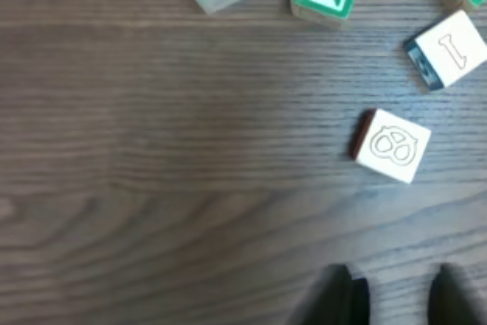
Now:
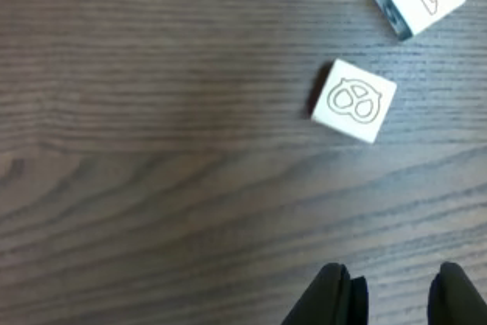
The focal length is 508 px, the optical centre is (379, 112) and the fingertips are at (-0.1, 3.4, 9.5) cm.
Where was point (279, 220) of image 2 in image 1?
[323, 252]
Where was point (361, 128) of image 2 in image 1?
[400, 169]
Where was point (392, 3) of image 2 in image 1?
[426, 59]
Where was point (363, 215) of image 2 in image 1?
[398, 248]
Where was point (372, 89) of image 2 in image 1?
[409, 135]
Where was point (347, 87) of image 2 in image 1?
[387, 134]
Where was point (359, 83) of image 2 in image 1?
[398, 130]
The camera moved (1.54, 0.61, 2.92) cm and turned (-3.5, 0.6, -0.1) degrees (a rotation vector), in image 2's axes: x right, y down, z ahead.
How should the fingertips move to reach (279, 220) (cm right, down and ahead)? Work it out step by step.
Same point in image 1: (323, 252)
Lens distortion: small
With the camera's turn undone = (323, 252) rotated by (3.5, -0.6, 0.1) degrees = (318, 219)
Shift in x = 318 - 279 = 39 px
Pixels from centre = 318 - 379 = -61 px
Depth = (focal length * move right - pixels from centre * move ahead) / shift = (508 * 1.54 - (-61) * 2.92) / 39 = (782.32 - (-178.12)) / 39 = 960.44 / 39 = 24.6 cm
Right of the camera = (x - centre x) * depth / focal length = (279 - 379) * 24.6 / 508 = -4.8 cm
Down from the camera = (y - centre y) * depth / focal length = (220 - 112) * 24.6 / 508 = 5.2 cm
Offset = (right, down, depth) - fingertips = (-4.8, 5.2, 24.6) - (-0.1, 3.4, 9.5) = (-4.7, 1.8, 15.1) cm
Would the fingertips close on that exact spot? no
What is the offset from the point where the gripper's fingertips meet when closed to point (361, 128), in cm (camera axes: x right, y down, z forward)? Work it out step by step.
Same point in image 1: (400, 169)
Lens distortion: small
With the camera's turn undone = (400, 169) rotated by (3.5, -0.6, 0.1) degrees = (395, 138)
Shift in x = 395 - 361 = 34 px
Pixels from centre = 395 - 379 = 16 px
Depth = (focal length * move right - pixels from centre * move ahead) / shift = (508 * 1.54 - 16 * 2.92) / 34 = (782.32 - 46.72) / 34 = 735.6 / 34 = 21.6 cm
Right of the camera = (x - centre x) * depth / focal length = (361 - 379) * 21.6 / 508 = -0.8 cm
Down from the camera = (y - centre y) * depth / focal length = (128 - 112) * 21.6 / 508 = 0.7 cm
Offset = (right, down, depth) - fingertips = (-0.8, 0.7, 21.6) - (-0.1, 3.4, 9.5) = (-0.7, -2.7, 12.1) cm
Would the fingertips close on that exact spot? no
